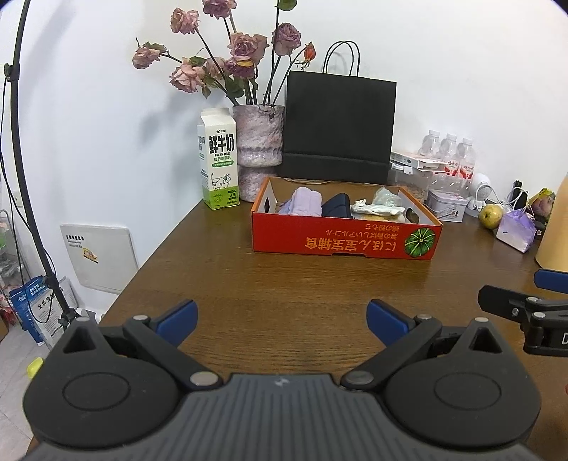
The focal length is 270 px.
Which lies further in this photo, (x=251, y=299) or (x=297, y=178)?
(x=297, y=178)

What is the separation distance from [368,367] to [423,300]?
32.4cm

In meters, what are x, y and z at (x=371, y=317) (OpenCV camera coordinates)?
(0.047, 0.043, 0.129)

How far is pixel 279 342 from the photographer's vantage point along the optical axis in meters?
0.269

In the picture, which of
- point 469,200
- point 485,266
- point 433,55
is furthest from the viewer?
point 469,200

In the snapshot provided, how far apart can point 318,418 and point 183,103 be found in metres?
0.780

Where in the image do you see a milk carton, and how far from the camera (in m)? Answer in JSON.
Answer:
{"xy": [217, 160], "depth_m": 0.551}

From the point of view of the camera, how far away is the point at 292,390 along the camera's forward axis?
56 mm

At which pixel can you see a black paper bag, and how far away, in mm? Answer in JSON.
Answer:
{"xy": [339, 128], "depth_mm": 552}

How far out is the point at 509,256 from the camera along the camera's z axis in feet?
1.442

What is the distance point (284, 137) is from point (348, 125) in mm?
149

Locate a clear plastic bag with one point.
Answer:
(387, 197)

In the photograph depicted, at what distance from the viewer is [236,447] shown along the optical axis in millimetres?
37

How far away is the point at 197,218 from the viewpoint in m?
0.553

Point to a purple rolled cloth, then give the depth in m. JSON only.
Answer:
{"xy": [305, 202], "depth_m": 0.465}

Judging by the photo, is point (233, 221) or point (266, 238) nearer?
point (266, 238)

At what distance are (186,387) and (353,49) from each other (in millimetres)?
749

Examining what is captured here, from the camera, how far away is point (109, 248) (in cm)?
86.9

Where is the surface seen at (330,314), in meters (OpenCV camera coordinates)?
(0.059, 0.095, 0.311)

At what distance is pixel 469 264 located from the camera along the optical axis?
41.3cm

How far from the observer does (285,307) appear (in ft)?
1.051

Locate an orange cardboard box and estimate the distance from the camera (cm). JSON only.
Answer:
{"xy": [346, 239], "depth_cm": 41.4}
